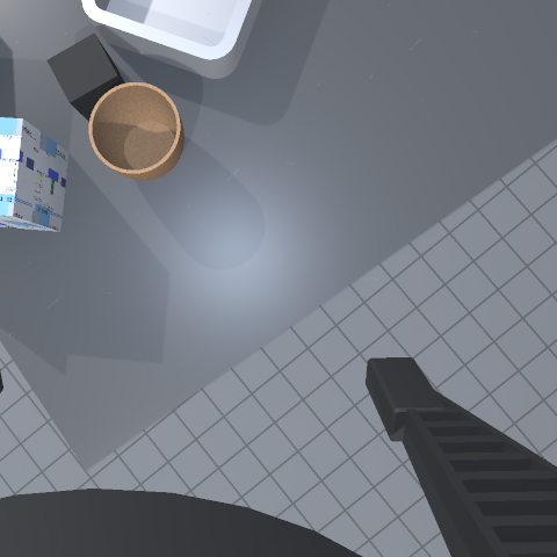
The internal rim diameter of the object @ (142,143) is 0.05 metres.
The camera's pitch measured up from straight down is 3°.
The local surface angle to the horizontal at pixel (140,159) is 0°.
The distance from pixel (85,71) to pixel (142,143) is 0.06 metres.
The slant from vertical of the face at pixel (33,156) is 0°.
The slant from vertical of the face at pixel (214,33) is 90°.
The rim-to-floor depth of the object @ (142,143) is 0.04 metres.
